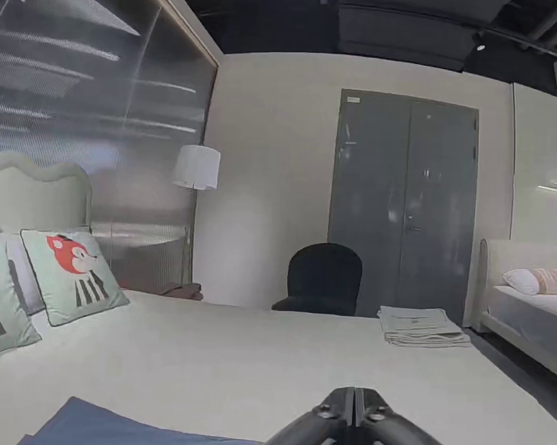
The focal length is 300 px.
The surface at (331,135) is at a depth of 2.8 metres.
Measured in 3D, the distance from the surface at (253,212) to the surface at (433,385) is 2.4 metres.
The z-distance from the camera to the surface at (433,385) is 0.6 metres.
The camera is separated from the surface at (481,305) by 2.3 metres.
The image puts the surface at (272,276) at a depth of 2.8 metres.
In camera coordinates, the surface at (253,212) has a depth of 2.9 metres.
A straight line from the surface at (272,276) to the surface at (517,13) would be 4.0 metres long.
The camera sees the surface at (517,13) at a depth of 2.1 metres.
